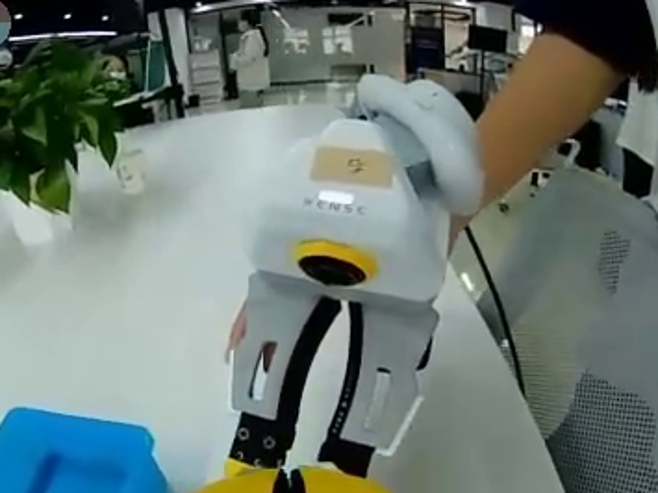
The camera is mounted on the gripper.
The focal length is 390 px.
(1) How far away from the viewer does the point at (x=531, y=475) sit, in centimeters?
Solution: Approximately 20.4 cm
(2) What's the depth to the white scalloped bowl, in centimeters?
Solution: White scalloped bowl not visible
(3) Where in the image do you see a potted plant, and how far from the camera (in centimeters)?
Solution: (x=28, y=125), 39.3 cm
